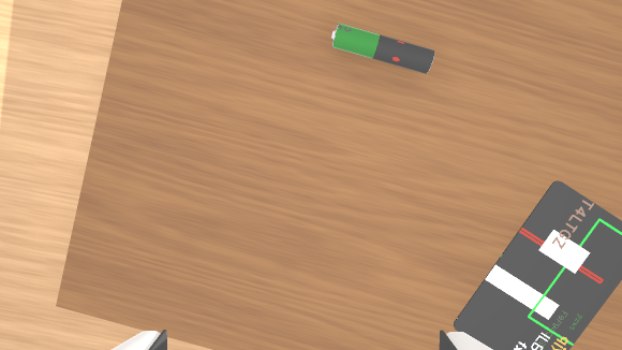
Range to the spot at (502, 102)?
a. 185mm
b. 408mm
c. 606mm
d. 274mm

a

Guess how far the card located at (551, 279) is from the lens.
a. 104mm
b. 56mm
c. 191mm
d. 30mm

c

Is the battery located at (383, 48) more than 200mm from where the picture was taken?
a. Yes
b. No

b

